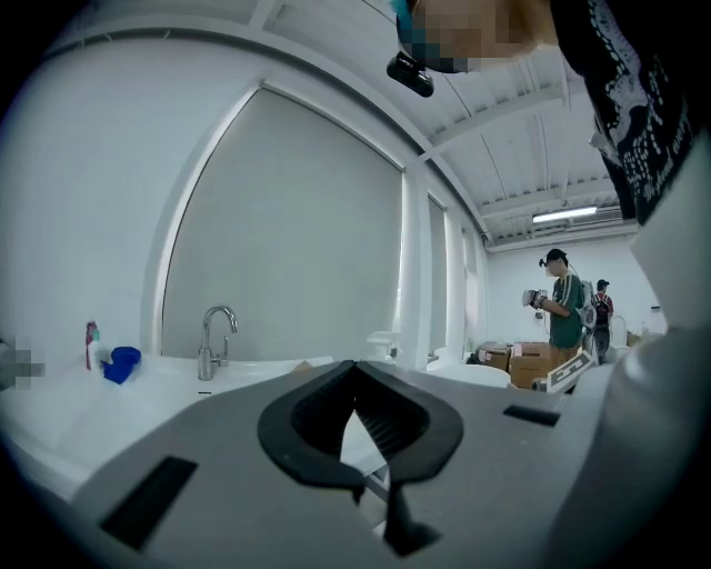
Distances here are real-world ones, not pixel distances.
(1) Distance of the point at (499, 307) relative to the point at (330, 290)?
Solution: 342.9 centimetres or so.
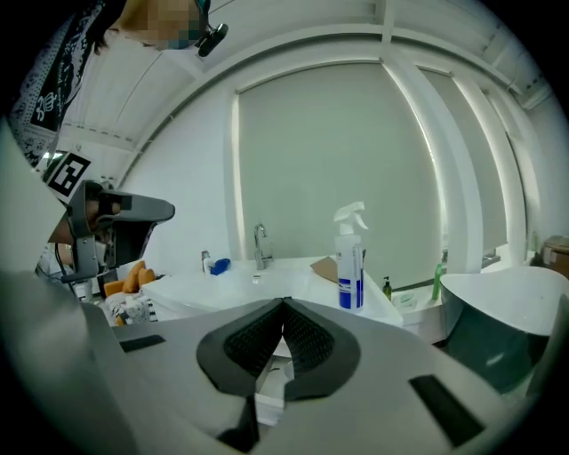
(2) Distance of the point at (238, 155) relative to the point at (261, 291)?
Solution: 108.5 centimetres or so.
